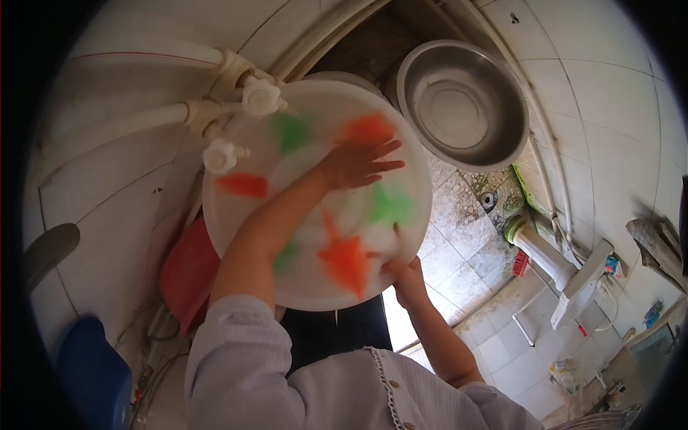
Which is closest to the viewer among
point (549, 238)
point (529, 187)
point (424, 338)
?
point (424, 338)

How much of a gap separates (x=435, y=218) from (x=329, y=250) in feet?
3.062

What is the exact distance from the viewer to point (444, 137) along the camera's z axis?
59.3 cm

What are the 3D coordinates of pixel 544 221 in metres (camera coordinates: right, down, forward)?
(1.339, -0.036, 1.204)

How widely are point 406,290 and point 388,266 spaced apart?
0.051 metres

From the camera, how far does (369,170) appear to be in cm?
40.3

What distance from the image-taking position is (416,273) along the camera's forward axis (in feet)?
1.170

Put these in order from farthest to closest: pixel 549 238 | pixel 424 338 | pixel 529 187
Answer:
1. pixel 549 238
2. pixel 529 187
3. pixel 424 338

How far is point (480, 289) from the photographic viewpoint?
1.720 metres

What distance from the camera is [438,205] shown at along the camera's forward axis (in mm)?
1192

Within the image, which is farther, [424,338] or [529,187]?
[529,187]

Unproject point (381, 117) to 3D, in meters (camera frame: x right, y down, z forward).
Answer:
(0.034, -0.185, 0.343)

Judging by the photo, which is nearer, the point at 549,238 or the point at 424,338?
the point at 424,338

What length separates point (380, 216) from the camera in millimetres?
451

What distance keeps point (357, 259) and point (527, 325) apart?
1.810 metres

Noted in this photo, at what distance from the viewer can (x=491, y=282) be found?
5.472 ft

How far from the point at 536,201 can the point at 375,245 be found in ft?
4.437

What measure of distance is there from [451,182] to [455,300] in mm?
1120

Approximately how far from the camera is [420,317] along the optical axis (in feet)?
1.139

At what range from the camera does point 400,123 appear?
0.336 m

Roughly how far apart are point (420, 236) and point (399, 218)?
63mm

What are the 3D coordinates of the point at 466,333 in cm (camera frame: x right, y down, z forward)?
(101.3, 103.4, 177.8)
